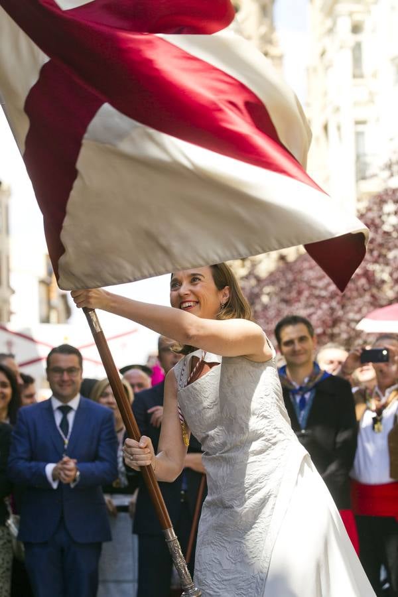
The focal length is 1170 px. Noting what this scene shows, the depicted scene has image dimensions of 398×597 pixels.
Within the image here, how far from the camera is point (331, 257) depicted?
5391 millimetres

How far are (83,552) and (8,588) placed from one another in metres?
0.70

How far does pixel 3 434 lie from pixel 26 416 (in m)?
0.34

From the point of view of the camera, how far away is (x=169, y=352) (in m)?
9.27

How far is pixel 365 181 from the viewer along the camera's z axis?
43969 mm

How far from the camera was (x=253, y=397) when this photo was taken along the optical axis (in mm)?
5035

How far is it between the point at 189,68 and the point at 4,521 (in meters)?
4.89

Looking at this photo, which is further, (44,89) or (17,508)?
(17,508)

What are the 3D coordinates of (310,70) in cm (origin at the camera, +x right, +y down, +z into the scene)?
(574, -1178, 6028)

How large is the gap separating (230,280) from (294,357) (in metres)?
3.97

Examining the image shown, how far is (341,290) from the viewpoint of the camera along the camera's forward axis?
214 inches

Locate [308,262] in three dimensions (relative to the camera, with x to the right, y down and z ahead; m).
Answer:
(3.64, -1.20, 38.88)

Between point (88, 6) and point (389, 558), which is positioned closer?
point (88, 6)

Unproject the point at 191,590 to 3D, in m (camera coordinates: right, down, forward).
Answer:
(-0.03, 1.22, 4.88)

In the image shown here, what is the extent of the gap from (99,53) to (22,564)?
531cm

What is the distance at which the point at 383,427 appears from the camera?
9539mm

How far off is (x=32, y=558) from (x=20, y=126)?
453 centimetres

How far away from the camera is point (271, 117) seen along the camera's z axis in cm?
552

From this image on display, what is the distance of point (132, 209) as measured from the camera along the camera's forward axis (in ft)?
16.3

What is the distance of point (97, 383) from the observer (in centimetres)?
1129
